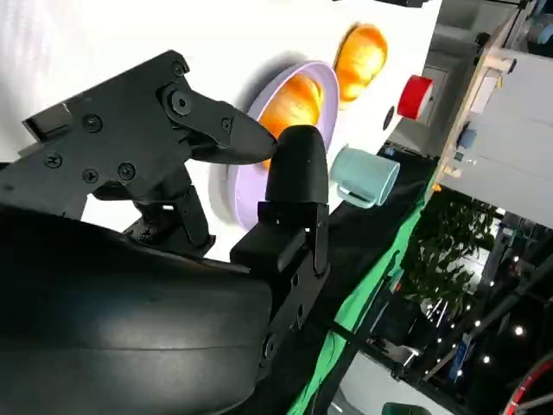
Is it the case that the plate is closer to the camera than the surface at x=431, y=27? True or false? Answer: True.
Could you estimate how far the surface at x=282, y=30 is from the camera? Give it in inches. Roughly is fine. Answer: 12 inches.
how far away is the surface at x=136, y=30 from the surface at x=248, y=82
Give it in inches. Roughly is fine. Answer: 5 inches.
